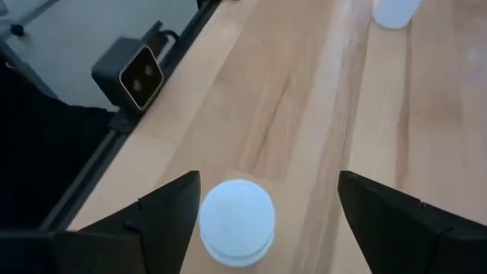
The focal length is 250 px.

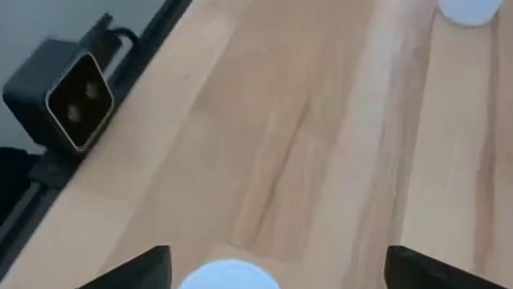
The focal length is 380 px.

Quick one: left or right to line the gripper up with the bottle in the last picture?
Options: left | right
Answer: right
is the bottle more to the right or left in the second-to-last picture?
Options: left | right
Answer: right
